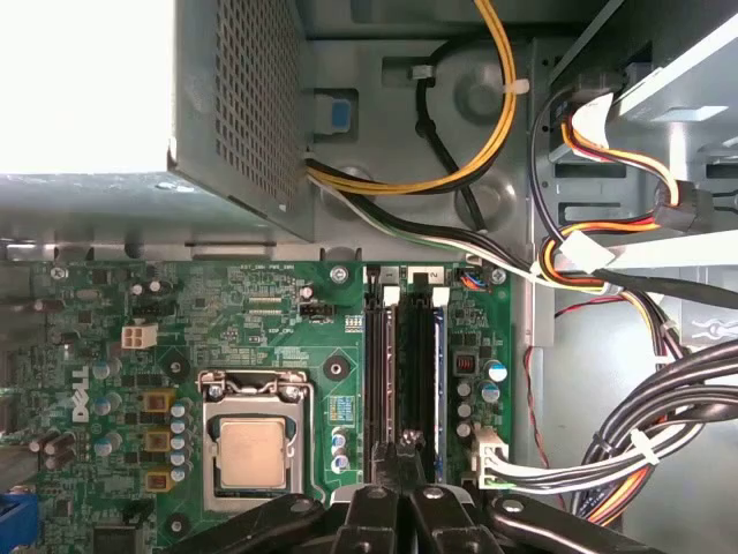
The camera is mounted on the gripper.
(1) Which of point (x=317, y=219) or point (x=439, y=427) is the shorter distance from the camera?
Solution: Point (x=439, y=427).
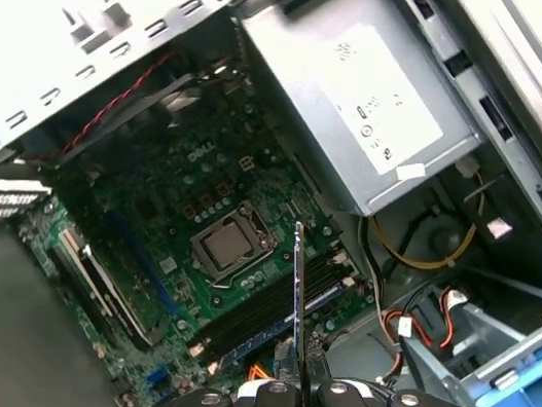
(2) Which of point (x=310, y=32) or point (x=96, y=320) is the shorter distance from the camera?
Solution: Point (x=310, y=32).
